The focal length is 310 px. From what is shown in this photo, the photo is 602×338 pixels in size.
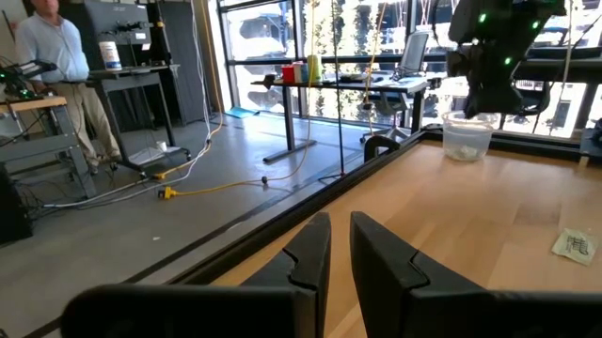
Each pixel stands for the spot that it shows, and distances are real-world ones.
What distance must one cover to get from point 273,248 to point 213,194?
82.86 inches

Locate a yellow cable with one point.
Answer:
(203, 192)

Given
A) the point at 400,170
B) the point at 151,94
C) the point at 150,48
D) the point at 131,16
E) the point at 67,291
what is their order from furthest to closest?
the point at 151,94 → the point at 150,48 → the point at 131,16 → the point at 67,291 → the point at 400,170

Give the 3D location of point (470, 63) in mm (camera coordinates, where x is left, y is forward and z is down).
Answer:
(-284, 513, -185)

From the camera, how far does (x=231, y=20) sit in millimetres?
4331

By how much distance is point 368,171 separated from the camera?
60.0 cm

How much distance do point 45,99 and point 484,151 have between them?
263.2 centimetres

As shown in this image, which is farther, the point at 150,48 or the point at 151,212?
the point at 150,48

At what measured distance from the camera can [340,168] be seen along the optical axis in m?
2.655

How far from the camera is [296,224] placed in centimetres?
45.2

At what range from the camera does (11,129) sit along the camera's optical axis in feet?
7.995

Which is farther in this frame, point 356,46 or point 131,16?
point 356,46

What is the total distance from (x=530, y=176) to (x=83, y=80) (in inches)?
116.77

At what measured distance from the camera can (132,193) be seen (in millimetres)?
2500

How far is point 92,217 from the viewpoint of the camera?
2.181m

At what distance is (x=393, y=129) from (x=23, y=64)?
10.231 feet

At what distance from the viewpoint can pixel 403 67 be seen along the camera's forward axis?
2.584 m

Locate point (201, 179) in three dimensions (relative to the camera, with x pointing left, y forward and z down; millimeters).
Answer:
(892, 2667, 69)
